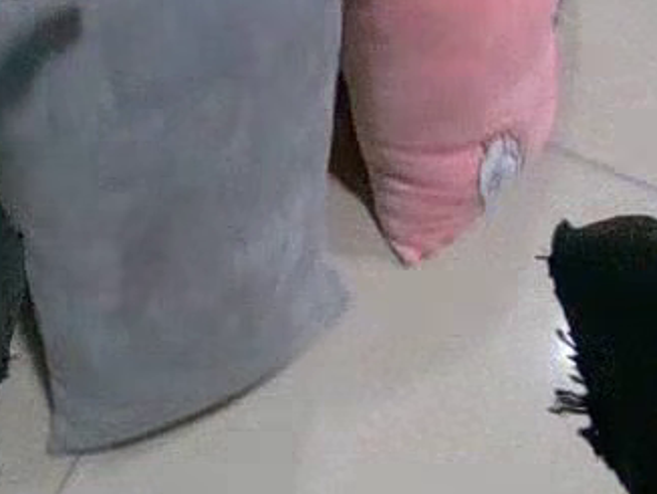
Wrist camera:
Which is closer to where the photo was taken from, the grey pillow at column 158, row 121 or the pink pillow at column 460, row 25? Answer: The grey pillow
From this vantage point, how far off is point column 369, row 267? Answer in mm. Answer: 762 millimeters
Is it point column 51, row 210 or point column 103, row 446 that's closer to the camera? Answer: Point column 51, row 210
In three-dimensional space, how far apart are the grey pillow at column 158, row 121 and point column 468, row 31? Answer in mm. Answer: 288 millimeters
What's the depth to point column 468, row 31? Answer in mm. Answer: 625 millimeters
Depth estimate for point column 311, row 228, please. Answer in mm. Answer: 599 millimeters
